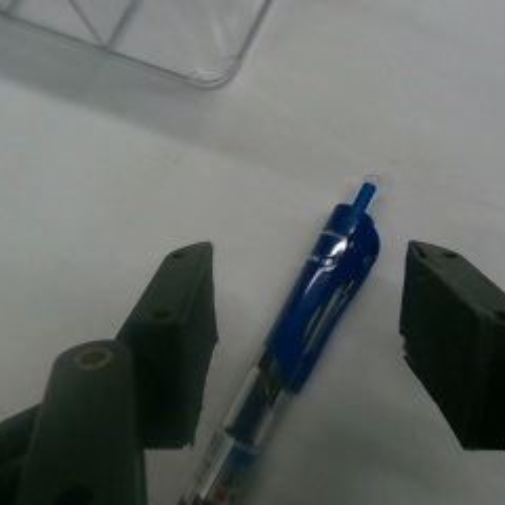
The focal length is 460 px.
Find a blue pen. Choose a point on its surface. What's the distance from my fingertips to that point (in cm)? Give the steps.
Where the fingertips would meet: at (304, 278), depth ~ 11.2 cm
Blue pen: at (335, 270), depth ~ 11.9 cm
Ahead = object depth - fingertip depth = 11.9 - 11.2 = 0.7 cm
Right of the fingertips ~ 0.9 cm
Down from the fingertips ~ -0.2 cm
Straight-line distance = sqrt(ahead**2 + right**2 + down**2) = sqrt(0.7**2 + 0.9**2 + (-0.2)**2) = 1.2 cm
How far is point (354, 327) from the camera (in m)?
0.12
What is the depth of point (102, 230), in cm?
13.9
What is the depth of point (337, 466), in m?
0.12
